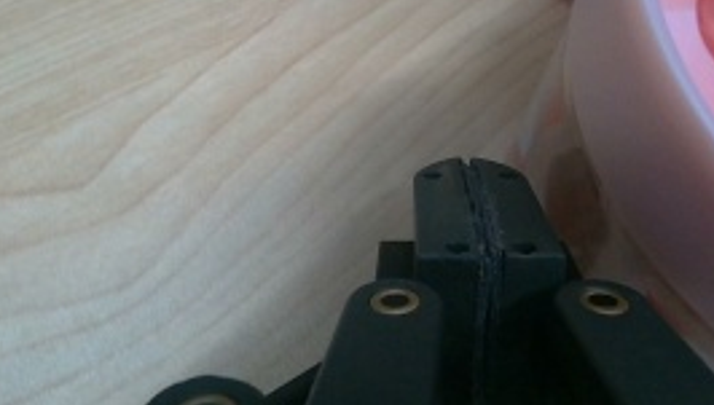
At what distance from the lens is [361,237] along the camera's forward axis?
0.124 metres

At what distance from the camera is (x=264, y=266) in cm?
12.1

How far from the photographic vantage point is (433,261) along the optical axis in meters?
0.075

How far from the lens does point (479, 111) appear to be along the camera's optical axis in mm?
137

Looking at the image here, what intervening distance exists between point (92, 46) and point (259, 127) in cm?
4.5

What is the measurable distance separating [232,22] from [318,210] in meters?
0.055

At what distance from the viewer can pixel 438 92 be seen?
0.457ft

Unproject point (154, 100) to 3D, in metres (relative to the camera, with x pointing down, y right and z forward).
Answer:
(-0.023, -0.046, 0.137)

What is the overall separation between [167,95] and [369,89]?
0.151ft

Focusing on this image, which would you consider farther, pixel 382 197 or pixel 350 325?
pixel 382 197

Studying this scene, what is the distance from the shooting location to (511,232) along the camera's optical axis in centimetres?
7.8

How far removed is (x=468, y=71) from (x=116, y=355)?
3.89 inches

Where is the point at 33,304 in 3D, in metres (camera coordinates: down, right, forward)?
(0.019, -0.061, 0.117)

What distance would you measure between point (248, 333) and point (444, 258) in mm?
55

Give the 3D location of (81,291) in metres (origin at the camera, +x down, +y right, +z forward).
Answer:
(0.017, -0.053, 0.118)

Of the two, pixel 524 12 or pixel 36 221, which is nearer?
pixel 36 221

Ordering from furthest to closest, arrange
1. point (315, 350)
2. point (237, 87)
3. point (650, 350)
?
point (237, 87) > point (315, 350) > point (650, 350)

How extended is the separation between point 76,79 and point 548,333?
11.9 cm

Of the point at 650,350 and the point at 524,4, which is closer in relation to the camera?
the point at 650,350

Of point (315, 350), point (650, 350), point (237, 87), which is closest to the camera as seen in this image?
point (650, 350)

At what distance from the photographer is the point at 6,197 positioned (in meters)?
0.126

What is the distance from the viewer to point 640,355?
0.060m

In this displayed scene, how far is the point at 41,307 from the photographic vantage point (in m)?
0.117
